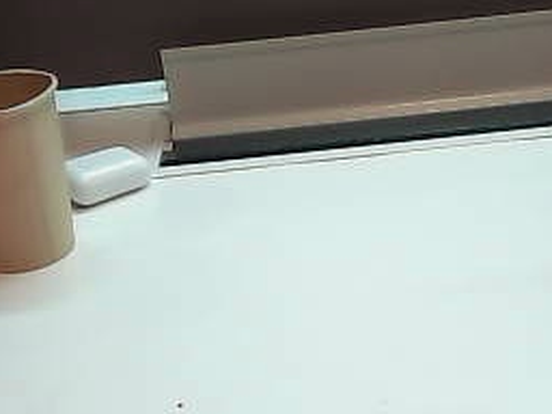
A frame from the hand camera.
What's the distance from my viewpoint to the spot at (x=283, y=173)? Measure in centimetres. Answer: 63.4 cm.
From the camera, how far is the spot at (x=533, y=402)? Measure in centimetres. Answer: 38.6 cm.
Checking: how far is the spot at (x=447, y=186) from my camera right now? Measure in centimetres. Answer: 58.6 cm.
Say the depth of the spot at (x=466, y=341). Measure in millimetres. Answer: 430 mm.
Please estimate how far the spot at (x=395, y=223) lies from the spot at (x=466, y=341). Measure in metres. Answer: 0.132 m.
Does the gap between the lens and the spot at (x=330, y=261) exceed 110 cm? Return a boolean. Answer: False
